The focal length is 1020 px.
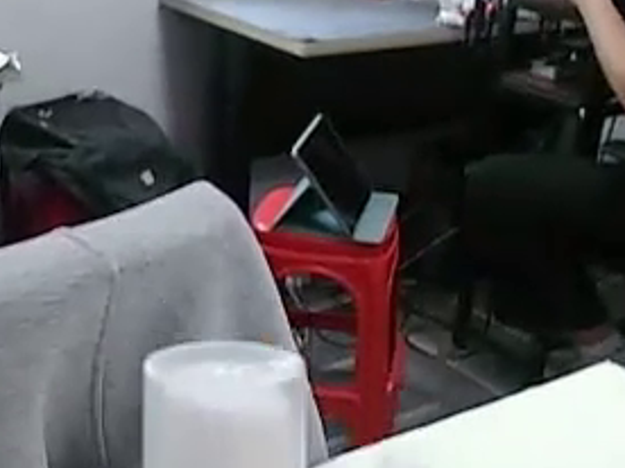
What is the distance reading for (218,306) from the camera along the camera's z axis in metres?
0.597

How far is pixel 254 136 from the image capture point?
245.6cm

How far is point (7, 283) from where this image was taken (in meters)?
0.515

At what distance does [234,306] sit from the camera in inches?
23.76

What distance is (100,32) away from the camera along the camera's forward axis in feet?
7.974

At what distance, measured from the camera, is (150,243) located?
56.5 cm

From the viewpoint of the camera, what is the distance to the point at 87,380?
56.5 cm
